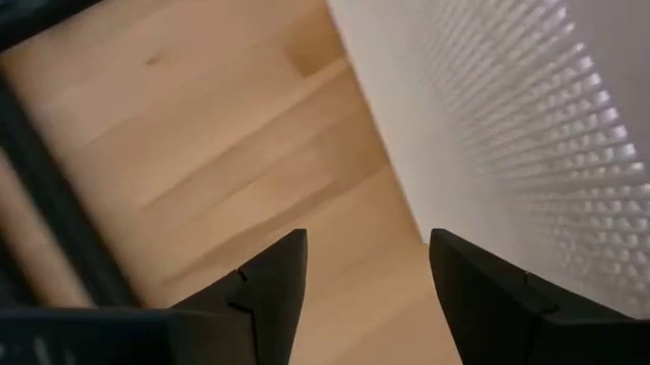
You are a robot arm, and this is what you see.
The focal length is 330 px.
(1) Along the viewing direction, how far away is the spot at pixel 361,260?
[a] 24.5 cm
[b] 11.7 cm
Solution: a
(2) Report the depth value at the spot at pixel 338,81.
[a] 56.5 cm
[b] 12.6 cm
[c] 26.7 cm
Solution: c
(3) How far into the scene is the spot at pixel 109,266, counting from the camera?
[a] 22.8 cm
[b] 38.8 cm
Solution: a
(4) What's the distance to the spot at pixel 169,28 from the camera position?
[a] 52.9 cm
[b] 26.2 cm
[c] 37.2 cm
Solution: b
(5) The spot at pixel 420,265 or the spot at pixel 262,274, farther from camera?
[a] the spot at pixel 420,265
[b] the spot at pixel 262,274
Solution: a
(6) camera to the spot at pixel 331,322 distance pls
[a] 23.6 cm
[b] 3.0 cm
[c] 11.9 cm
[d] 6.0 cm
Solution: a
